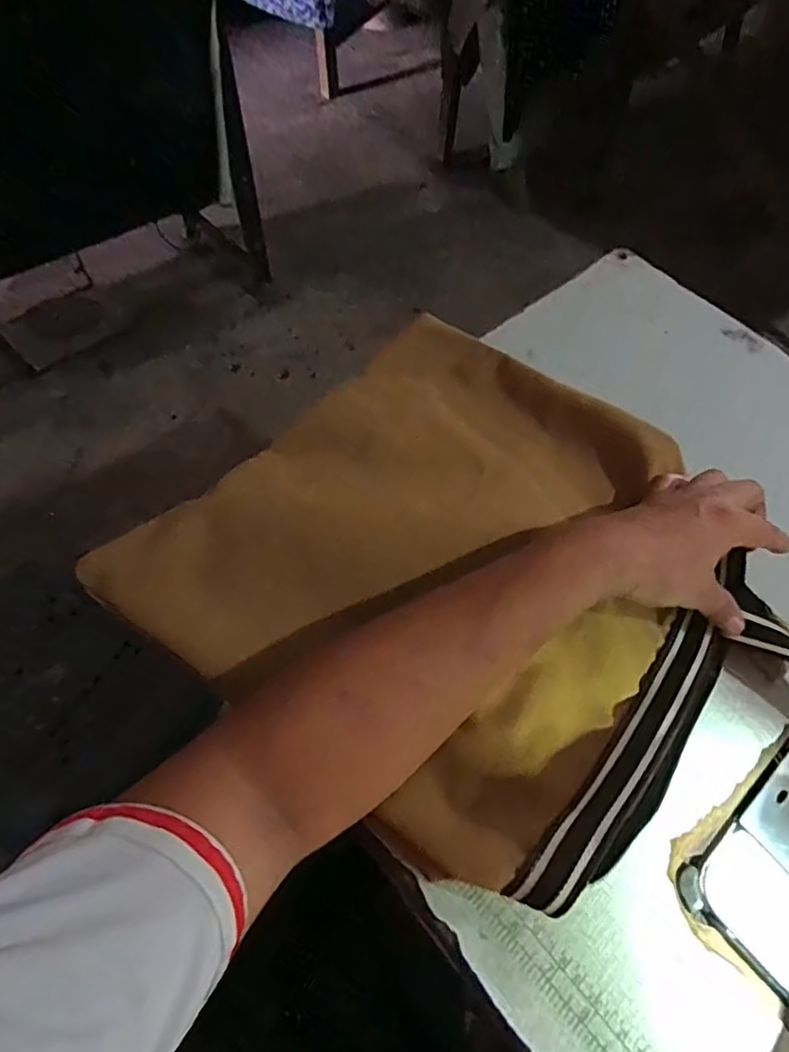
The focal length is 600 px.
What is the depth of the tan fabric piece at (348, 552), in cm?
39.6
